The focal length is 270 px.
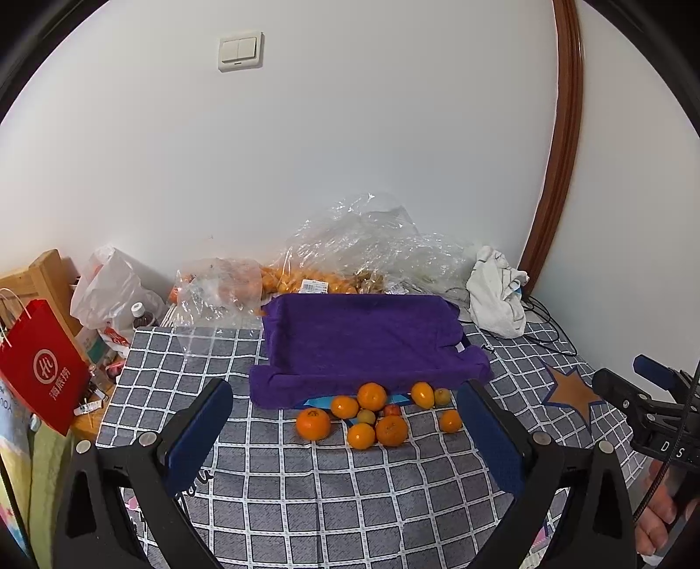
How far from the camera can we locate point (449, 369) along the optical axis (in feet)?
1.245

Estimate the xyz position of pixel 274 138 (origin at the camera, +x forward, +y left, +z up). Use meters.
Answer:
(0.457, 0.143, 0.333)

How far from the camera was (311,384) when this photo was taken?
0.349 meters

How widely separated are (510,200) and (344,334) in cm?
56.7

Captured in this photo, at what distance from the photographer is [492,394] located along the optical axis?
0.373 metres

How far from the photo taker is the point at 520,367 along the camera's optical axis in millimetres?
424

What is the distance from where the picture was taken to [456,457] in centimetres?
28.8

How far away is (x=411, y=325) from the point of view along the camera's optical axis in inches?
20.19

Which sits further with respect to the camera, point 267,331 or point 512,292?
point 512,292

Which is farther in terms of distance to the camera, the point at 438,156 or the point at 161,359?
the point at 438,156

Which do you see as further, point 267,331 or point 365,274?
point 365,274

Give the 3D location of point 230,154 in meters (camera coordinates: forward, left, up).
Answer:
(0.461, 0.240, 0.308)

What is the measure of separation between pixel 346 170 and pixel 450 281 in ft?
1.183

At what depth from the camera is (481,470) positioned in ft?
0.865

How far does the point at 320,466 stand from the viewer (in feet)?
0.902

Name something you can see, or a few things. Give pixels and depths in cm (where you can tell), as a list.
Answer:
- tiny red fruit (392,410): 33.5 cm
- shiny red paper bag (38,376)
- soft purple towel (366,340): 46.7 cm

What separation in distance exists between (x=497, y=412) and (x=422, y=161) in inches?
22.68

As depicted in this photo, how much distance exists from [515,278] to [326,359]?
43.1cm
